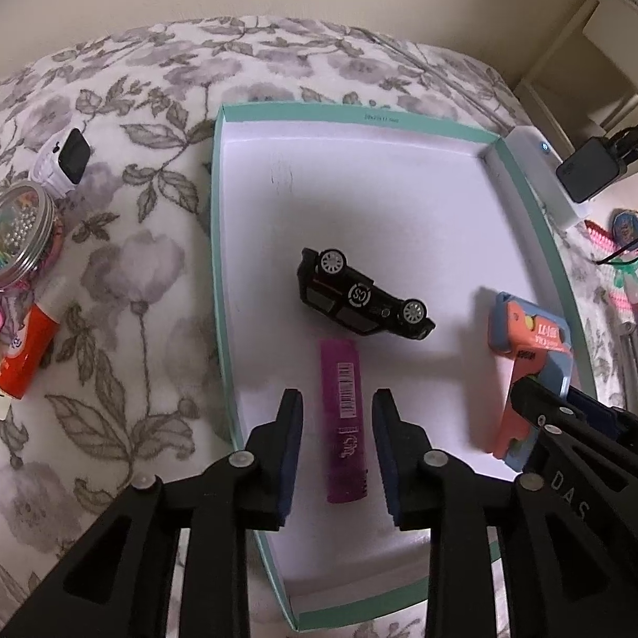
Q1. If the floral bedcover at column 127, row 395 is towed to the left on screen, is it being pulled toward the slim purple lighter at column 340, row 357?
1: yes
2: no
A1. 2

Q2. From the camera's view, which side of the slim purple lighter at column 340, row 357 should I push, left or right, to slide it toward the floral bedcover at column 127, row 395?
1: right
2: left
A2. 1

